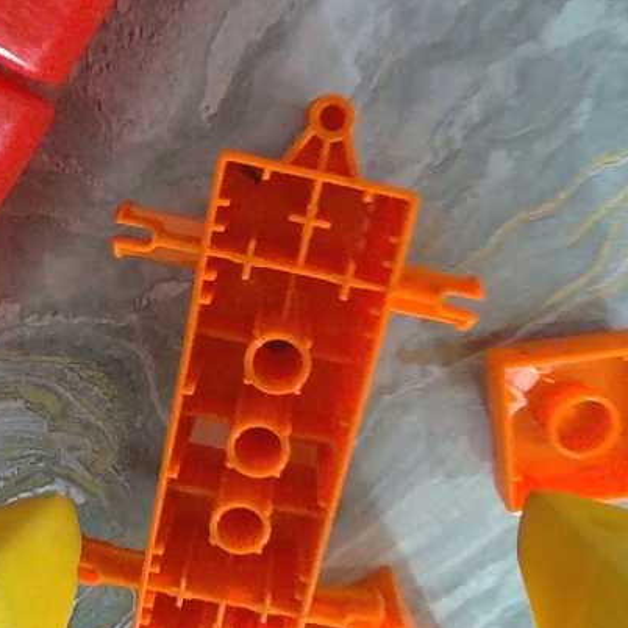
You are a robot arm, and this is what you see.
Input: At which pixel can you see a long orange plate, and how far away, in mm? Answer 'not visible' if you can't see it.
Output: x=280, y=424, 104 millimeters
Input: how much to nudge the hand left or right for the small square orange lego near x=585, y=424
Measure in mm. Answer 'not visible' if you can't see it.
Output: Right by 55 millimeters
